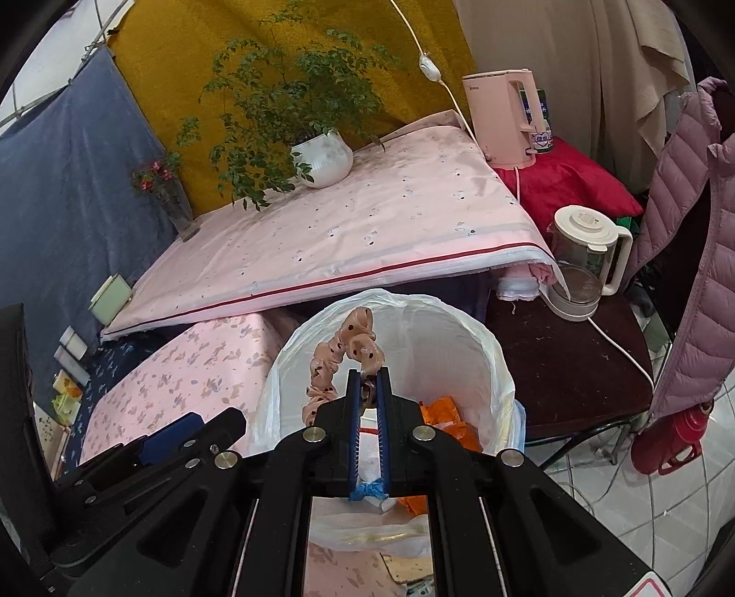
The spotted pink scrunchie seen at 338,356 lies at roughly 5.9 inches from the camera.
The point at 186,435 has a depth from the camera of 5.6 inches.
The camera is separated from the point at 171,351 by 18.3 inches.
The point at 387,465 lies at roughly 2.8 inches from the camera.
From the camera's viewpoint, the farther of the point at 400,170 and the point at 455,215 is the point at 400,170.
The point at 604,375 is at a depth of 15.6 inches.
